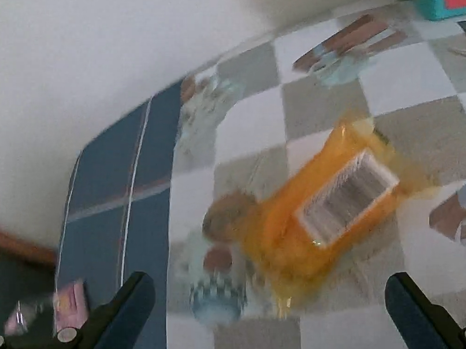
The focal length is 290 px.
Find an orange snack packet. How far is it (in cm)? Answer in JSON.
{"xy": [318, 219], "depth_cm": 13.8}
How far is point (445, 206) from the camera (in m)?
0.14
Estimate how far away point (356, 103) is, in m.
0.20
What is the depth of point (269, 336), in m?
0.17
